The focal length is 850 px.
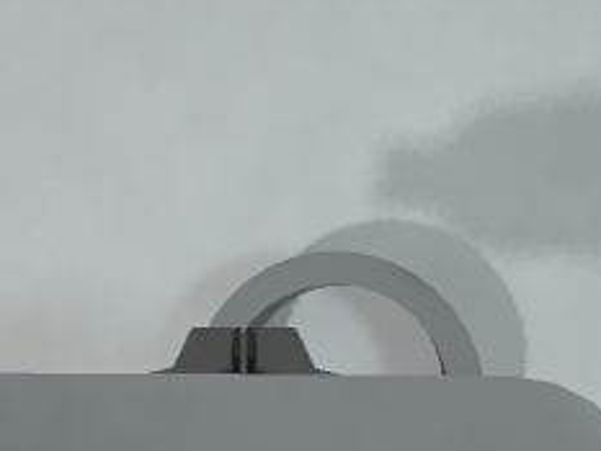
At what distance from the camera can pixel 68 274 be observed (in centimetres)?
34.8

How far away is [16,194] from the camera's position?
1.159 feet

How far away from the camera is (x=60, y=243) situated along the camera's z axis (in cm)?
35.0

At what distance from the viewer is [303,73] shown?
344mm

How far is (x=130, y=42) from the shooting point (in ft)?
1.158
